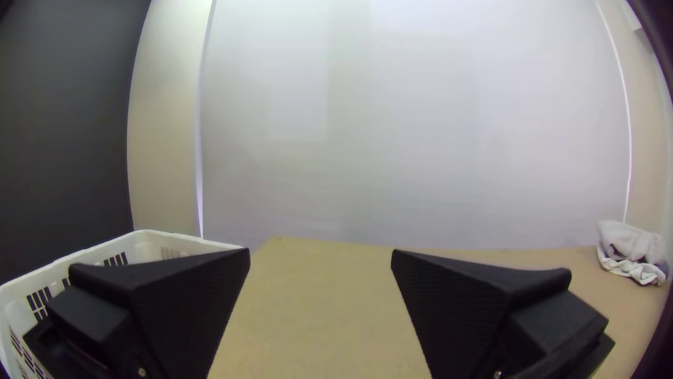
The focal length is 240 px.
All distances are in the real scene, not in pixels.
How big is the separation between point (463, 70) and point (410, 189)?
1.263 ft

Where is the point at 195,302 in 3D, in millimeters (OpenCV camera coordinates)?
(-39, 34, 63)

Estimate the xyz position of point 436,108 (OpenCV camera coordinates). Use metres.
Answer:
(0.318, -0.233, 0.576)

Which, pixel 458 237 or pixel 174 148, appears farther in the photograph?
pixel 174 148

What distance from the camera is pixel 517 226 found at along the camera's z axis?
0.563 m

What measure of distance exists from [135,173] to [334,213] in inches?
37.47

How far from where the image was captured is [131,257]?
50.6cm

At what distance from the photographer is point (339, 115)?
64.0 cm

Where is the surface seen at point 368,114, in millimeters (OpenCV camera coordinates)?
(132, -215, 624)

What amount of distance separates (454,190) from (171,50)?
115.8 cm

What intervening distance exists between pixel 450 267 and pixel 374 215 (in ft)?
2.018

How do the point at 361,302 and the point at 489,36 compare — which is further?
the point at 489,36

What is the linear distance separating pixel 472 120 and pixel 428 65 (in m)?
0.194

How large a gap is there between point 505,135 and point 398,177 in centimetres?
35.9

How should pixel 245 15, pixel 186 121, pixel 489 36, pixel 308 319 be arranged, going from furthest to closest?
1. pixel 186 121
2. pixel 245 15
3. pixel 489 36
4. pixel 308 319

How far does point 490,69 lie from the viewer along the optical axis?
1.645 feet

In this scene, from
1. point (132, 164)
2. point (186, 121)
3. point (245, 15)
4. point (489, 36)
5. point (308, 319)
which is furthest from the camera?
point (132, 164)

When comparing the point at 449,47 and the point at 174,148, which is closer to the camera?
the point at 449,47

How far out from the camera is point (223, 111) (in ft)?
2.359

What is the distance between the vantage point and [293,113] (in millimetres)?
667

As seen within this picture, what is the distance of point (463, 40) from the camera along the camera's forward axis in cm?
50.2

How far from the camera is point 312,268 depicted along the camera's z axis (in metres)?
0.444

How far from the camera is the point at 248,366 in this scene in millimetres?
212
